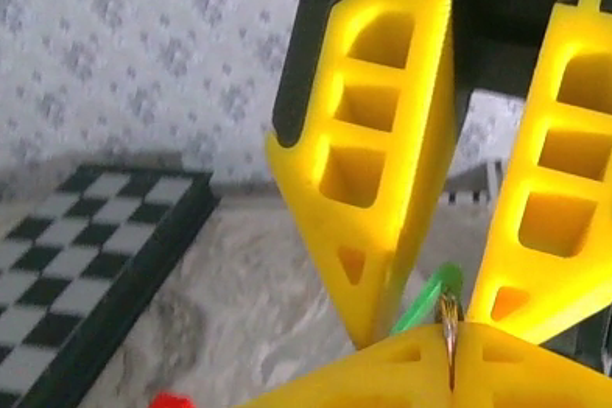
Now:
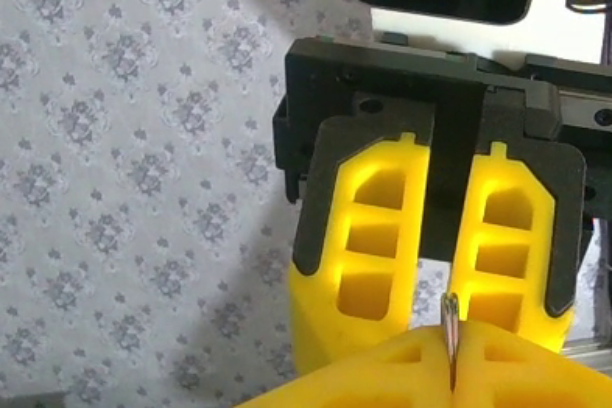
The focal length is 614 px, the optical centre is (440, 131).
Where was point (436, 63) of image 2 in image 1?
moved
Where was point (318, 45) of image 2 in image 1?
moved
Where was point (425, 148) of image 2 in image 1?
moved
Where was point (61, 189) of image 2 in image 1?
out of view
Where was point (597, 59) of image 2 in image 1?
out of view
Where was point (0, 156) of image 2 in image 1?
out of view
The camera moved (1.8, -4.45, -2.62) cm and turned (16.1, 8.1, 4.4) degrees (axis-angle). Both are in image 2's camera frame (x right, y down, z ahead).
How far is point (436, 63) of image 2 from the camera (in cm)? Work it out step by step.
Same point in image 1: it moved, so can't triangulate
Depth by eye ≈ 16.3 cm
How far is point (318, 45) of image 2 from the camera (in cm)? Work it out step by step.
Same point in image 1: it moved, so can't triangulate
Depth by eye ≈ 16.0 cm
